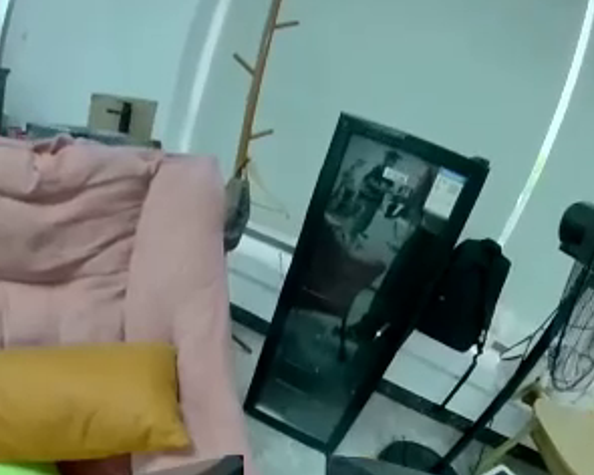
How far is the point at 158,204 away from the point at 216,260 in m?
0.157

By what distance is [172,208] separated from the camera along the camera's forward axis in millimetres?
503

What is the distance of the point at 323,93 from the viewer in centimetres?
147.0

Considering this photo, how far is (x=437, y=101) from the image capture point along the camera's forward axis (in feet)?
4.339

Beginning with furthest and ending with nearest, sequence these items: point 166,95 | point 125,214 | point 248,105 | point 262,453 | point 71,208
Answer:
point 166,95 > point 248,105 > point 262,453 > point 125,214 > point 71,208

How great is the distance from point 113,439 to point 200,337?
0.594 feet

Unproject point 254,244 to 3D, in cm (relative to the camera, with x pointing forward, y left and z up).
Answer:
(169.1, 23.4, -3.5)

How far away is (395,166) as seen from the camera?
749mm

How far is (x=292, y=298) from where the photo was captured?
0.881 m

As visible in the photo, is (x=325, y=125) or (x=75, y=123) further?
(x=75, y=123)

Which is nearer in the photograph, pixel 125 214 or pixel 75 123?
pixel 125 214

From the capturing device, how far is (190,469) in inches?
3.06

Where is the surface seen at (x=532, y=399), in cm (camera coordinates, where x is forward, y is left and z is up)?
(99.3, -102.8, -62.7)

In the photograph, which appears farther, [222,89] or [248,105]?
[222,89]

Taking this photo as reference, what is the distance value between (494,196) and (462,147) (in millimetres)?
263

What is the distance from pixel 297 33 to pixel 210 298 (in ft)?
5.016

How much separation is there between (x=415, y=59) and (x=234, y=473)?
1637mm

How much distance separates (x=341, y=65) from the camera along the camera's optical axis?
1.423 m

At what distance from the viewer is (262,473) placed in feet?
2.549

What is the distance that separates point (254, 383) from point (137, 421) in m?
0.774

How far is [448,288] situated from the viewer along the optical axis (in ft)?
4.104

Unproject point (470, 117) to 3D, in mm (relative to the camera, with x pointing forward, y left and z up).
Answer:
(1293, -770, 567)

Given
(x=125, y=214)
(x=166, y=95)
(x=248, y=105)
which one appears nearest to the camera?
(x=125, y=214)
